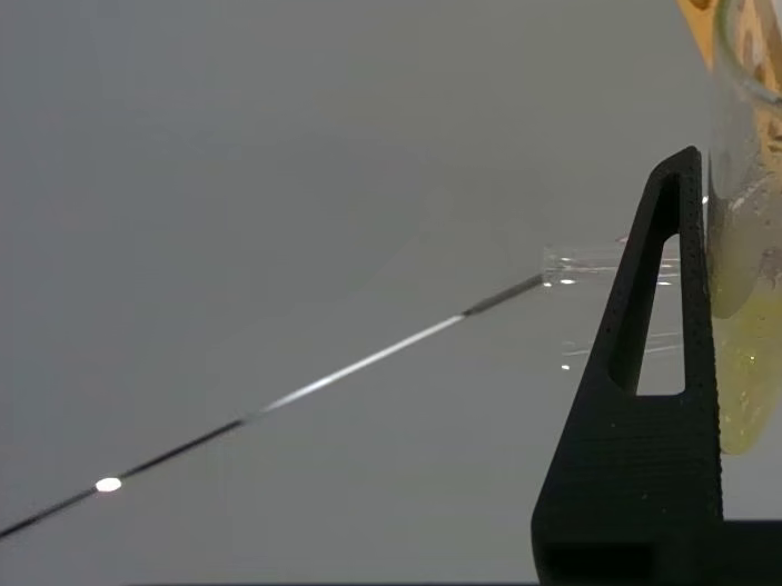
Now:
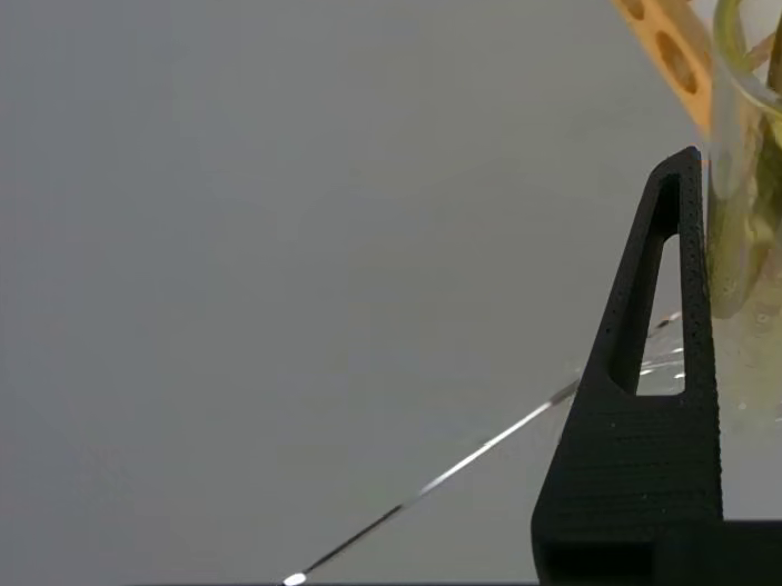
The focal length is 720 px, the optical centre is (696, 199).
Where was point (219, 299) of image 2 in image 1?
[127, 152]
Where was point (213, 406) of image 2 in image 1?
[104, 264]
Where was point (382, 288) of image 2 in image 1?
[312, 170]
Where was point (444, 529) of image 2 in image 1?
[343, 423]
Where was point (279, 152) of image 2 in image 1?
[218, 8]
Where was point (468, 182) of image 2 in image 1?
[421, 78]
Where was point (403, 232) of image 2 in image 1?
[343, 116]
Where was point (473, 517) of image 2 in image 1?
[375, 415]
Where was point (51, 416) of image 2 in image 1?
out of view
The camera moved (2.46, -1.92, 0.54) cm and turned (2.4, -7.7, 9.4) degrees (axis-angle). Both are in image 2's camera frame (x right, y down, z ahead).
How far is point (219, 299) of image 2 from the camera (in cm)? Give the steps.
Same point in image 1: (127, 152)
Lens distortion: too large to triangulate
Depth by eye: about 38.8 cm
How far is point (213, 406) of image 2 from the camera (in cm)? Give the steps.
Same point in image 1: (104, 264)
Lens distortion: too large to triangulate
Depth by eye: about 38.2 cm
